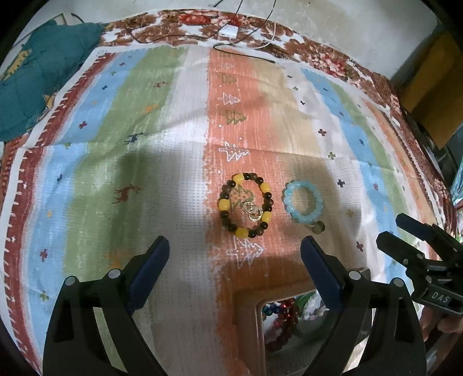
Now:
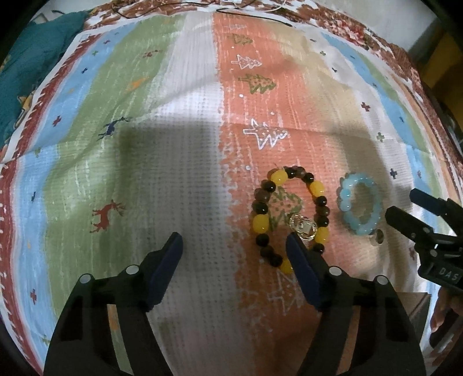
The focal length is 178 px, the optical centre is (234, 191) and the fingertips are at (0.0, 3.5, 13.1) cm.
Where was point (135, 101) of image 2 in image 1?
[149, 122]
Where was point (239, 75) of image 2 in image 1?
[220, 111]
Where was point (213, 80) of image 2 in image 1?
[203, 113]
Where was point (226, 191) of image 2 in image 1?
[204, 184]
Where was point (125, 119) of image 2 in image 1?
[144, 134]
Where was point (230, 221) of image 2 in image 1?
[205, 202]
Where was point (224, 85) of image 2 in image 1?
[210, 118]
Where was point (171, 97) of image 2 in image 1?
[174, 122]
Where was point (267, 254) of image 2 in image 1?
[227, 223]
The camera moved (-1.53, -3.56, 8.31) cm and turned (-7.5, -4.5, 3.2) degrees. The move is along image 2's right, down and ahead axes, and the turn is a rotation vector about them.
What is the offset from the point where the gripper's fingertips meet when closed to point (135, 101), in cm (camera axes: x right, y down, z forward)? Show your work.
Match in image 1: (149, 122)
Lens distortion: too large to triangulate
Estimated depth: about 14.5 cm
Right of the camera: about -10.2 cm
Down from the camera: about -9.1 cm
From the fingertips = (right, down, depth) - fingertips = (-10.2, -9.1, 14.5) - (0.0, 3.5, 13.1) = (-10.2, -12.6, 1.4) cm
Is that point where the fingertips would close? no
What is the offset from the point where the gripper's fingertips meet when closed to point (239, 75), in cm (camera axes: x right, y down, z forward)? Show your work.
Match in image 1: (220, 111)
Lens distortion: too large to triangulate
Estimated depth: about 17.0 cm
Right of the camera: about 0.5 cm
Down from the camera: about -12.9 cm
From the fingertips = (right, down, depth) - fingertips = (0.5, -12.9, 17.0) - (0.0, 3.5, 13.1) = (0.5, -16.4, 3.9) cm
Is that point where the fingertips would close? no
